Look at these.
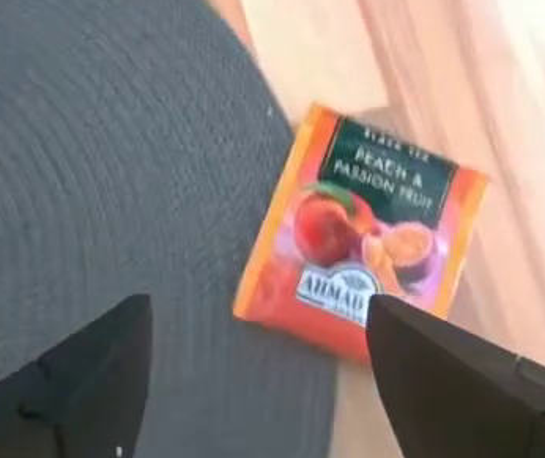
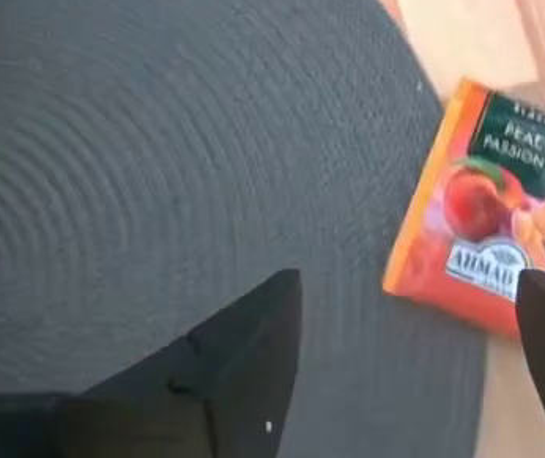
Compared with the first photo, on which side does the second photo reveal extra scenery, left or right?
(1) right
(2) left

2

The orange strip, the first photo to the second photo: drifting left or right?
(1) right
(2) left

1

